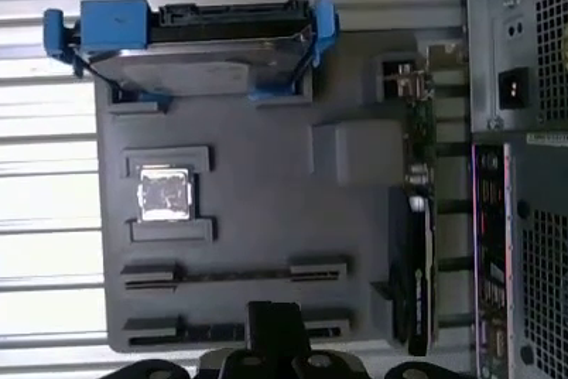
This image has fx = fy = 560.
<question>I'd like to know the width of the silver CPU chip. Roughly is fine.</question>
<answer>Something like 3 cm.</answer>
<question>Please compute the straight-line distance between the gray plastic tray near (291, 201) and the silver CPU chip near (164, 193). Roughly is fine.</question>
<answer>That's roughly 8 cm.</answer>
